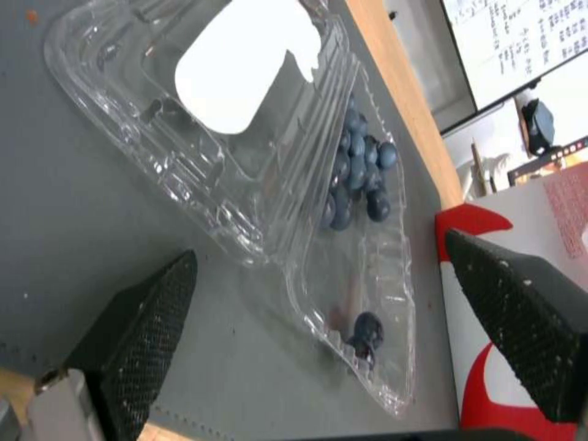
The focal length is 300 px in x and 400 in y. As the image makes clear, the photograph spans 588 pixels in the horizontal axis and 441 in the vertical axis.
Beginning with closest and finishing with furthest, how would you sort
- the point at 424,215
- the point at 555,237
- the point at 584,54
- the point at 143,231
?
1. the point at 143,231
2. the point at 555,237
3. the point at 424,215
4. the point at 584,54

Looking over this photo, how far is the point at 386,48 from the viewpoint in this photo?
1.611ft

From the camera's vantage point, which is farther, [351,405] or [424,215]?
[424,215]

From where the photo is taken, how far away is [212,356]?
4.72 inches

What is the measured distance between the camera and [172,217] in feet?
0.393

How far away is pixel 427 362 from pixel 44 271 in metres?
0.311

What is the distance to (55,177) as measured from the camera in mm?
92

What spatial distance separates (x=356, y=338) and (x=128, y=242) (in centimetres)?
13.2

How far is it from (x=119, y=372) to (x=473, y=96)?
3.407m

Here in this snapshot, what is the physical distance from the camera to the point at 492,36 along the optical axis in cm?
241.3

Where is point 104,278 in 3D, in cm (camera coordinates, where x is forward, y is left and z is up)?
(9.7, 6.1, -1.3)

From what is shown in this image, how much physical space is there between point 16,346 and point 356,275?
190 millimetres

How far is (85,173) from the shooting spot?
0.325 feet

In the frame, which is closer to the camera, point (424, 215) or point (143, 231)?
point (143, 231)

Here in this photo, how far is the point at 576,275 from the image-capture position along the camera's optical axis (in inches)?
12.07

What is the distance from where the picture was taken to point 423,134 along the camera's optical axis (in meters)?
0.563

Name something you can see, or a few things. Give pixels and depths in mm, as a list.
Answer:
- loose blueberries [358, 166]: 226 mm
- lid [239, 67]: 135 mm

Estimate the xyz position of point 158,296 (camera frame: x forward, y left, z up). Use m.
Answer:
(0.089, 0.040, -0.016)
